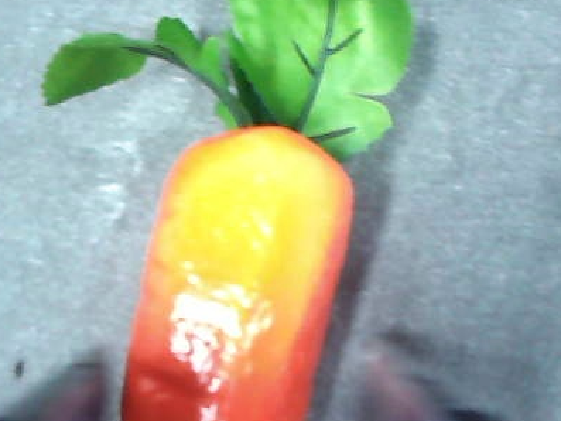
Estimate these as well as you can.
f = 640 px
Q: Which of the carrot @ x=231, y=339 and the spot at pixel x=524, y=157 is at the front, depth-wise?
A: the carrot @ x=231, y=339
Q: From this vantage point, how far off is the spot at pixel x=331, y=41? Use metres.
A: 0.136 meters
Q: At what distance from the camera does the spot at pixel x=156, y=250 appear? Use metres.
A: 0.119 meters
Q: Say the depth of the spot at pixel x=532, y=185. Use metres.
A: 0.152 meters
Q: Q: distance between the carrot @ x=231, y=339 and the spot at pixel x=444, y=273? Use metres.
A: 0.059 meters
